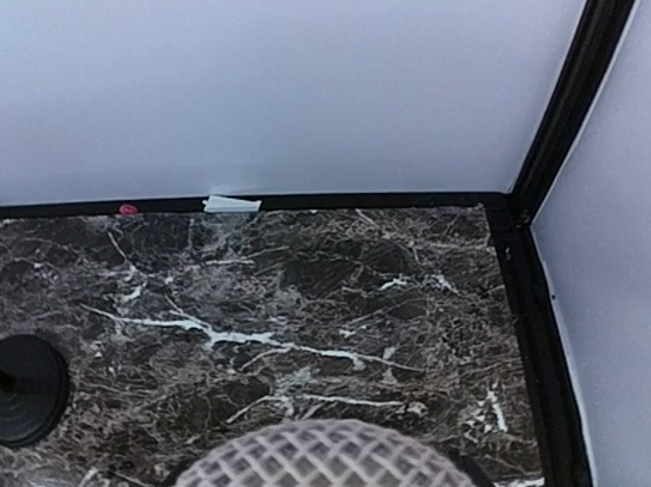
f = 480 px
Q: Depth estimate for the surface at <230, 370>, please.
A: 40.4 cm
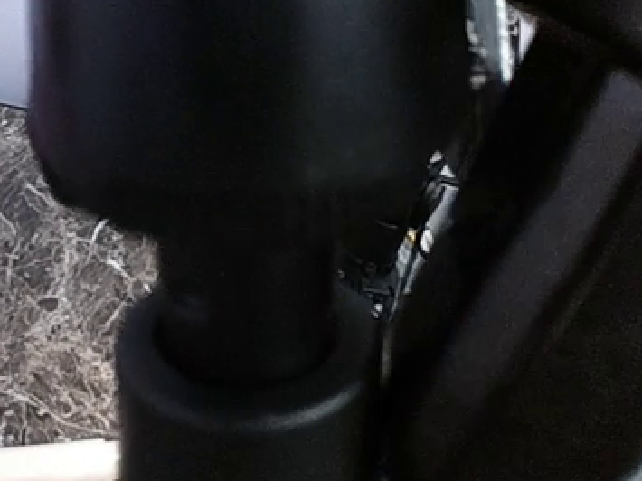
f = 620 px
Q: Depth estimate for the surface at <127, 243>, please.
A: 55.0 cm
